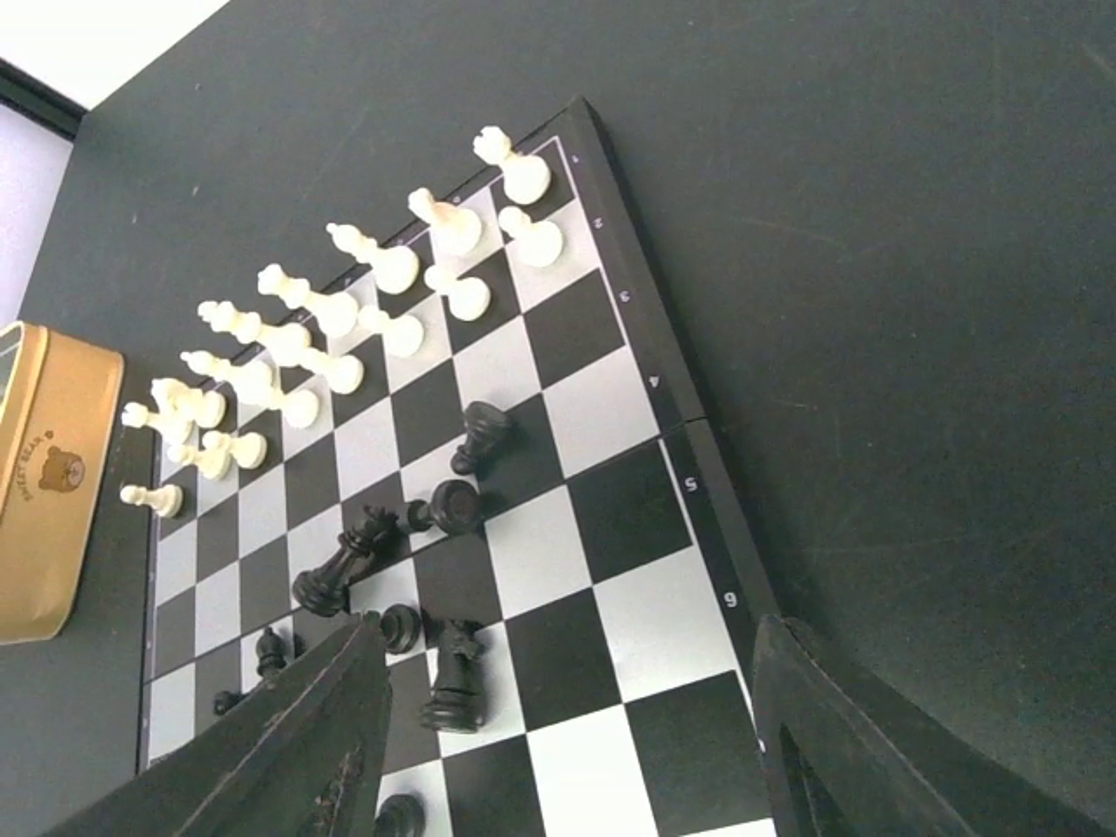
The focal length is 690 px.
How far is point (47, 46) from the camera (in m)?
0.64
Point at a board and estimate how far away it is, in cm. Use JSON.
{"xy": [605, 574], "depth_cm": 18.9}
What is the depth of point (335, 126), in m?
0.38
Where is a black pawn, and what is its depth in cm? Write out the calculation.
Pixel: (485, 422)
Endpoints: (450, 464), (496, 409)
Span in pixels = sqrt((496 - 450)^2 + (464 - 409)^2) = 72 px
True span ≈ 2.4 cm
Depth = focal length * true span / span in pixels = 690 * 2.4 / 72 = 23.0 cm
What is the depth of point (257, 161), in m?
0.42
